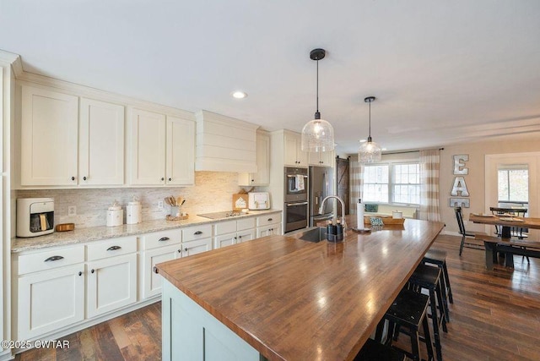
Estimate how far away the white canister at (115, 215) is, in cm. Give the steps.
Edge pixels: (115, 203), (115, 226)
True size ≈ 25.3 cm
Apparent size = 226 − 203 = 23 px
Focal length ≈ 230 px
Depth = focal length × true size / apparent size = 230 × 25.3 / 23 = 253.0 cm
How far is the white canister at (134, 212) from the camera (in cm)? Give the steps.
Edge pixels: (134, 200), (133, 224)
True size ≈ 28.3 cm
Apparent size = √((134 − 133)² + (224 − 200)²) = 24 px
Depth = focal length × true size / apparent size = 230 × 28.3 / 24 = 271.2 cm
